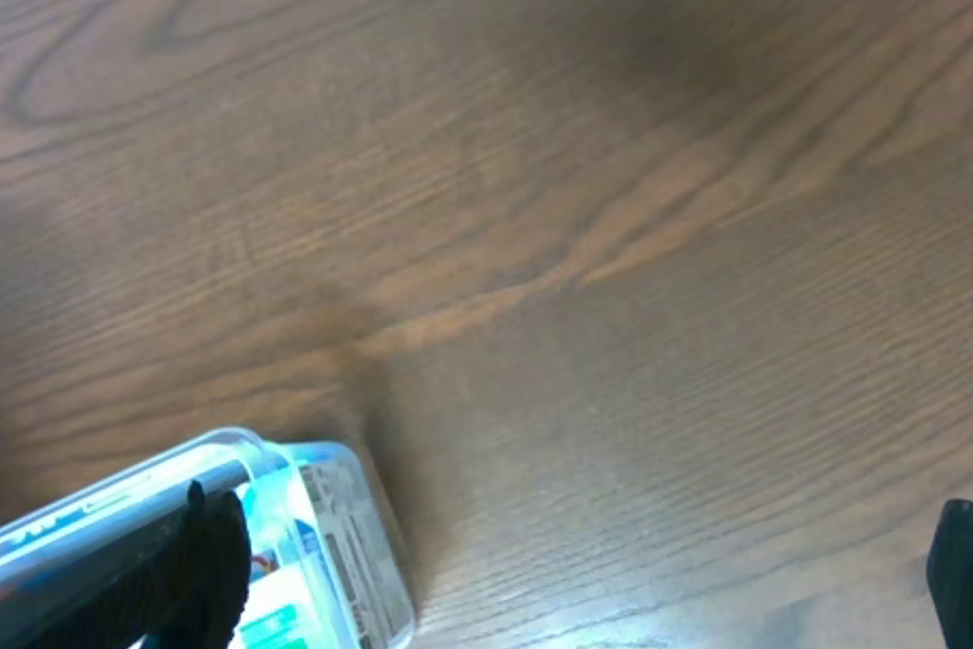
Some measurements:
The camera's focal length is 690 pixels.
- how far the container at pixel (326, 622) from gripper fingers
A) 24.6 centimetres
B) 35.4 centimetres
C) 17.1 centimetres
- A)
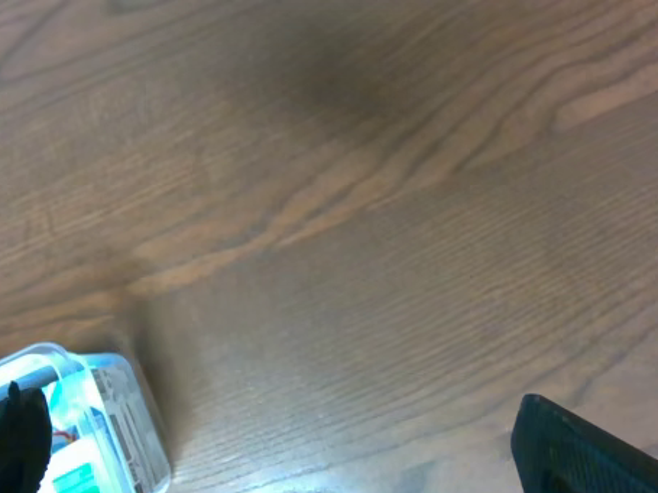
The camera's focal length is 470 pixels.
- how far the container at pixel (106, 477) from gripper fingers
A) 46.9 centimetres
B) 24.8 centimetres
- B)
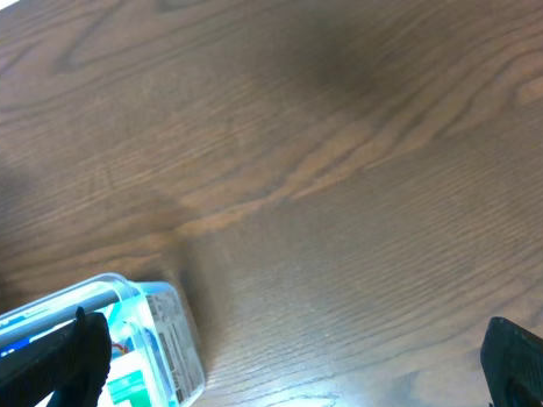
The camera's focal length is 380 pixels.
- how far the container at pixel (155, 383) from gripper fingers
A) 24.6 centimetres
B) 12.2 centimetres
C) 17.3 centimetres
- A)
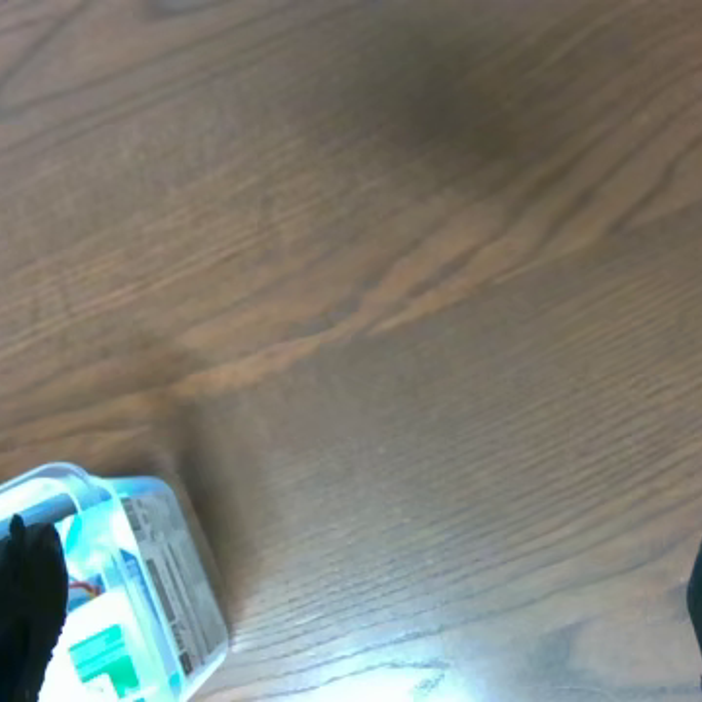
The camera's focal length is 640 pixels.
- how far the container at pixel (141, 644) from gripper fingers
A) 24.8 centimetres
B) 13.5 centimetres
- A)
